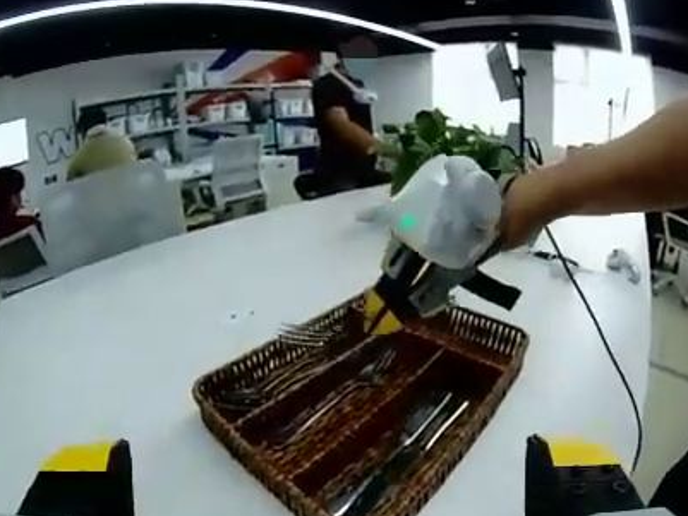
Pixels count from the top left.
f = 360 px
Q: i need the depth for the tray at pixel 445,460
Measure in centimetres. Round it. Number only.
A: 27
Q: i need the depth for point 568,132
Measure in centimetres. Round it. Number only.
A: 401
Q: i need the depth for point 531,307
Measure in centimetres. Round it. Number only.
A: 59
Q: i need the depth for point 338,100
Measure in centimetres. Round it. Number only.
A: 155
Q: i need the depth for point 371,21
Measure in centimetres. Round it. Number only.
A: 442
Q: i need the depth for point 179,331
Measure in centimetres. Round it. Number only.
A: 54
